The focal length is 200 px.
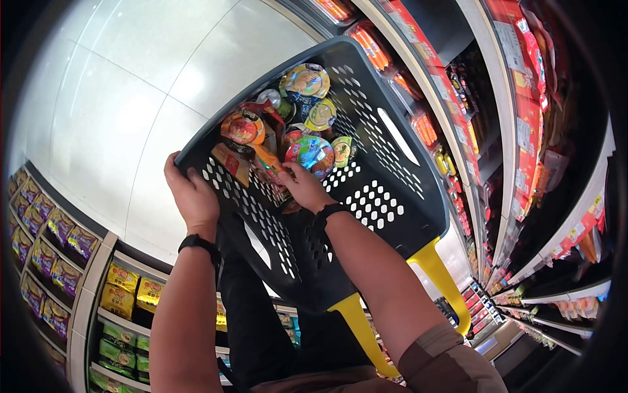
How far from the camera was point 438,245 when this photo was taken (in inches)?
77.50

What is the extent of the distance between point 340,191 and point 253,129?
1.030 ft

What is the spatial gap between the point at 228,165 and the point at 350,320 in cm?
44.4

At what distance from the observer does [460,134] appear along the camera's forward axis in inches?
19.79

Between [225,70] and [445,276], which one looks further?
[225,70]

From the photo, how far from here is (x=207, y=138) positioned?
13.72 inches

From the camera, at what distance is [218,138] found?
40.9cm

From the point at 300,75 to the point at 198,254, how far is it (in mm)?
420

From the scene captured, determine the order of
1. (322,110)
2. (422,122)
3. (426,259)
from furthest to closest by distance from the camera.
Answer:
(422,122), (322,110), (426,259)

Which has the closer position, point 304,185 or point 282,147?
point 304,185

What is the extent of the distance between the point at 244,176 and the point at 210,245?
23.5 centimetres

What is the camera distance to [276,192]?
601mm

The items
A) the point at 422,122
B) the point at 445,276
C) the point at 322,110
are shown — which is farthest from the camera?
the point at 422,122

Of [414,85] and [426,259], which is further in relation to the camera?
[414,85]

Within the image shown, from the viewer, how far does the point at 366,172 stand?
602mm

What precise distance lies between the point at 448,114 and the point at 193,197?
2.206 feet

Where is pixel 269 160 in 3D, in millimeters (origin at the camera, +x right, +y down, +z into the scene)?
(-101, -93, 451)

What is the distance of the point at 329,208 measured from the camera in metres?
0.392

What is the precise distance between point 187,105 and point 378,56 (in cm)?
68.6

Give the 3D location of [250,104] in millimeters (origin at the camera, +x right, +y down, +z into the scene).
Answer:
(-170, -261, 482)

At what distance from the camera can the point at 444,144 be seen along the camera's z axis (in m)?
0.745

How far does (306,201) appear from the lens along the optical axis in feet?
1.413

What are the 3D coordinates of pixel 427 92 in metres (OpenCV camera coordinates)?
(0.308, -0.294, 0.422)
